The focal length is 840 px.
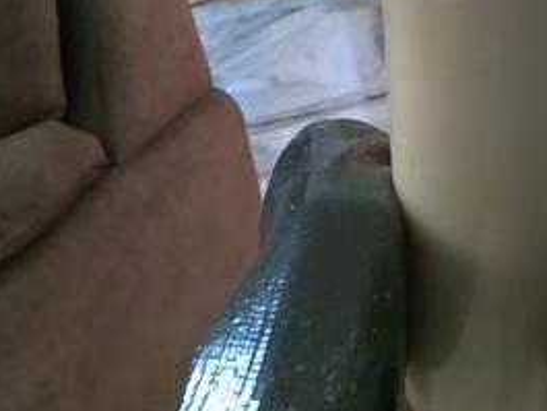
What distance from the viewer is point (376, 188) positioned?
79 millimetres

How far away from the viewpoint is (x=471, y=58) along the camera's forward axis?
0.210 feet

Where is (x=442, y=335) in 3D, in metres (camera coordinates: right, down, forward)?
(0.017, 0.013, 0.085)

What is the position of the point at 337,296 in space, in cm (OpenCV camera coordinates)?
(0.5, 0.7, 6.7)

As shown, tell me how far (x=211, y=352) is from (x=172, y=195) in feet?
2.889

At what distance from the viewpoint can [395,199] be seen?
79mm

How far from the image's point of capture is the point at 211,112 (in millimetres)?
1009

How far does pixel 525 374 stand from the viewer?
8.6 cm

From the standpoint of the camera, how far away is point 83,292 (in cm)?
85.7

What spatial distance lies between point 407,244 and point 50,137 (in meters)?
0.813

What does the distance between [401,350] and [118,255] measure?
2.726ft

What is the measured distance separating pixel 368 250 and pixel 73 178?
2.640ft

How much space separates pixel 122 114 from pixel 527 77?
2.826ft

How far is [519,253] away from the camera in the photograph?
7.4 cm

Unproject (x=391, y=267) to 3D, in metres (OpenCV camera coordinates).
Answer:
(0.010, 0.005, 0.072)

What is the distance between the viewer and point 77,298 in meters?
0.852

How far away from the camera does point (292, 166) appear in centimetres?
9.4
